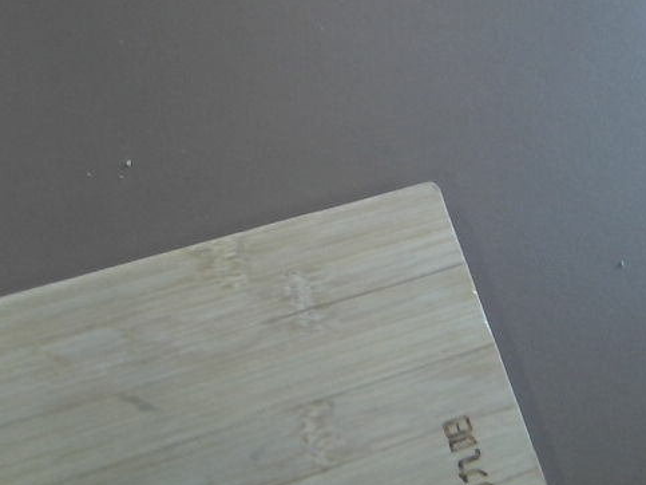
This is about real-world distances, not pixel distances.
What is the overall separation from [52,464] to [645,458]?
216 mm

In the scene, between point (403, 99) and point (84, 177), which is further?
point (403, 99)

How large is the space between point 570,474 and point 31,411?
0.194 meters

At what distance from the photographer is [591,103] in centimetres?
27.6

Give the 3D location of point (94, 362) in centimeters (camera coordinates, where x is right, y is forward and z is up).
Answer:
(-7.8, 20.8, -4.1)

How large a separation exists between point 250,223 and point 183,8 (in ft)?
0.310

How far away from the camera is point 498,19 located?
0.278m

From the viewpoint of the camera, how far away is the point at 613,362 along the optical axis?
9.85 inches

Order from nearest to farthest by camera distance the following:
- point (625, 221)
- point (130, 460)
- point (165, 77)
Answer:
point (130, 460) → point (165, 77) → point (625, 221)

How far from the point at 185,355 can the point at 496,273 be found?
125 mm

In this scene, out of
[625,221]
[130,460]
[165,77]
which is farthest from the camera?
[625,221]

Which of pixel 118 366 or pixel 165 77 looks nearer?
pixel 118 366

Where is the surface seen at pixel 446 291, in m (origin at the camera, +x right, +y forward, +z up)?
(0.046, 0.237, -0.018)

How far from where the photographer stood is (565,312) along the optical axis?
0.251 m

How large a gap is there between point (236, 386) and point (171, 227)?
64 millimetres

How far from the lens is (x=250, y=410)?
0.214 meters

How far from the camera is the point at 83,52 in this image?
0.793 ft

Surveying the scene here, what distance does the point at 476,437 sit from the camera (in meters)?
0.226

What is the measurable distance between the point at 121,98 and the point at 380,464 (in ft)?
0.550

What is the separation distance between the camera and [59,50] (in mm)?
240

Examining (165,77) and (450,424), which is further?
(165,77)

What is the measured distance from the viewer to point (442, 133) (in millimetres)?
260

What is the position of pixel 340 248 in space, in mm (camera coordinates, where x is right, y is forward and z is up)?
(6, 234, -2)
